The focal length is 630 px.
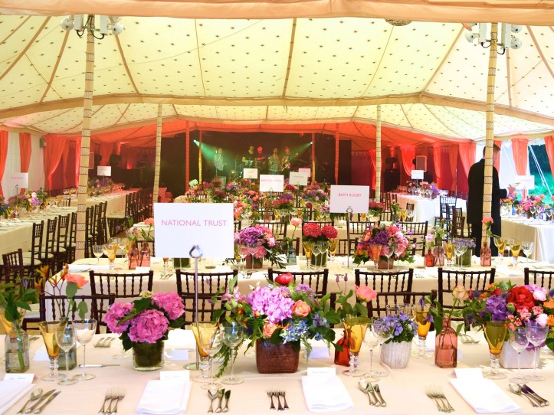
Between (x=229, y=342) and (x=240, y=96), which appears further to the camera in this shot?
(x=240, y=96)

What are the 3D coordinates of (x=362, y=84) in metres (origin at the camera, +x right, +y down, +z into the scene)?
(1.62, -2.34, 11.94)

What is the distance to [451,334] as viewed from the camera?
3047 millimetres

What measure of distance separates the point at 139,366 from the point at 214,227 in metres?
0.74

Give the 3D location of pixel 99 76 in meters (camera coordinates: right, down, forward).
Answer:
(-3.10, -2.30, 11.29)

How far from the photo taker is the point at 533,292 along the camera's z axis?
2.90 meters

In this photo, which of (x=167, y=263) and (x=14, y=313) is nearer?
(x=14, y=313)

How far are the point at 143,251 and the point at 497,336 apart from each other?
373 centimetres

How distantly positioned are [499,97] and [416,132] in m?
8.14

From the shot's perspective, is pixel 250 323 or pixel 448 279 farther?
pixel 448 279

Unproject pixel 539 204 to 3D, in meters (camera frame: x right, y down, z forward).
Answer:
(5.08, -0.06, 11.96)

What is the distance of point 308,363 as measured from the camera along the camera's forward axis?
3.07m

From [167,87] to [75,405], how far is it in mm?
10347

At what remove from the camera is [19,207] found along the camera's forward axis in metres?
11.8

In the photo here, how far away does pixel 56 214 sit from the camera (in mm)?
12582

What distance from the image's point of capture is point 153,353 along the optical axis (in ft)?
9.79

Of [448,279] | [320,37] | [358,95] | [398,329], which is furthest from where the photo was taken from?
[358,95]

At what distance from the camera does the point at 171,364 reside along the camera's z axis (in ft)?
10.2

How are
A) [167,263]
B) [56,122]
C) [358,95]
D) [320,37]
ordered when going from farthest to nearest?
[56,122], [358,95], [320,37], [167,263]

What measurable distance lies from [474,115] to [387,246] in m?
11.8

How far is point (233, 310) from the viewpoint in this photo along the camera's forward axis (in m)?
2.86

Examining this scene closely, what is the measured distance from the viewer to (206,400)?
260 cm

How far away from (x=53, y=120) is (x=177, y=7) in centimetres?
1461
